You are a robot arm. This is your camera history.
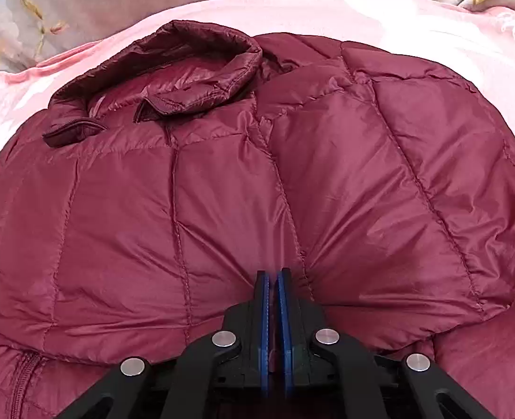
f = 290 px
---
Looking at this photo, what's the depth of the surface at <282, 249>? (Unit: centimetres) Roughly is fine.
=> Roughly 12 cm.
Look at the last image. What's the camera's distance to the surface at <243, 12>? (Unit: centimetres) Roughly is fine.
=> Depth: 33 cm.
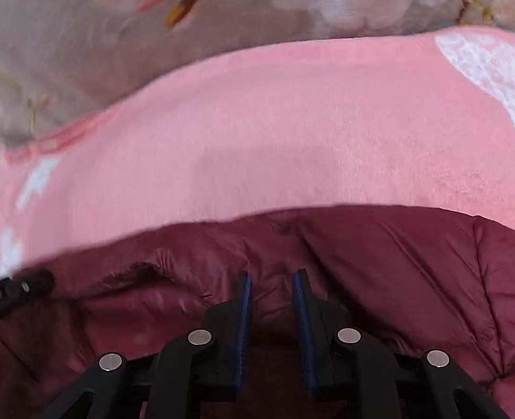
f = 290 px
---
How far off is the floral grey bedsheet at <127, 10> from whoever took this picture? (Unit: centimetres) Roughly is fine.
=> Approximately 22 cm.
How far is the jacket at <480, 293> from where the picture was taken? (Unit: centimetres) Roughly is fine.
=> It's roughly 9 cm from the lens.
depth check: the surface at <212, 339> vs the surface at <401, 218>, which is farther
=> The farther one is the surface at <401, 218>.
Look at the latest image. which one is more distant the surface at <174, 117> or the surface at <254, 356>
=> The surface at <174, 117> is further away.
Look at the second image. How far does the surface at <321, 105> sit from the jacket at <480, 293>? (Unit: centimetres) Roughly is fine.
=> Around 16 cm.
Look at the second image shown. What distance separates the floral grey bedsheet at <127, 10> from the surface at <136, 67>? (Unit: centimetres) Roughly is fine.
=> The distance is about 8 cm.
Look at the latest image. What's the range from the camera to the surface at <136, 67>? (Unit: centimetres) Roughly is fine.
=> Somewhere near 29 cm.
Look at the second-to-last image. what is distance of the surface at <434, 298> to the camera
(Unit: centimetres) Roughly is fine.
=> The camera is 9 cm from the surface at <434, 298>.
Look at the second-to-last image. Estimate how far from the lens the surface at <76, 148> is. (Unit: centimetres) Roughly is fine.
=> The surface at <76, 148> sits about 18 cm away.
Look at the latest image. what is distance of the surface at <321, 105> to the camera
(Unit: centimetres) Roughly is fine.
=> 20 cm.
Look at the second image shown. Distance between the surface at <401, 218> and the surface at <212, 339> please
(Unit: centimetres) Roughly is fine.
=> approx 9 cm
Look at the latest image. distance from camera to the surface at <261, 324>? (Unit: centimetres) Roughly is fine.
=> 12 cm or so.
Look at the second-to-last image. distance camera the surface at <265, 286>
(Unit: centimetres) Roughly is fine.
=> Its depth is about 10 cm.
